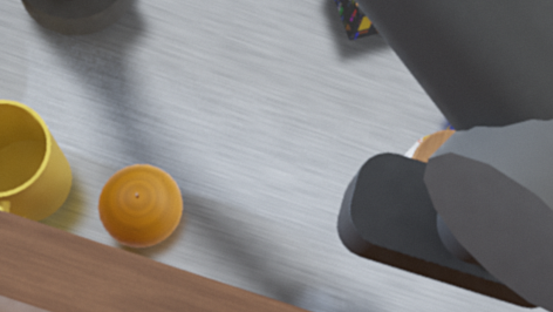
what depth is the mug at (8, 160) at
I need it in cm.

77.5 cm

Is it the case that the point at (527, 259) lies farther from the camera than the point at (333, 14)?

nope

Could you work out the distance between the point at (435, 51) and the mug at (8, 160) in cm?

58.1 cm

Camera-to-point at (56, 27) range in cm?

80.4 cm

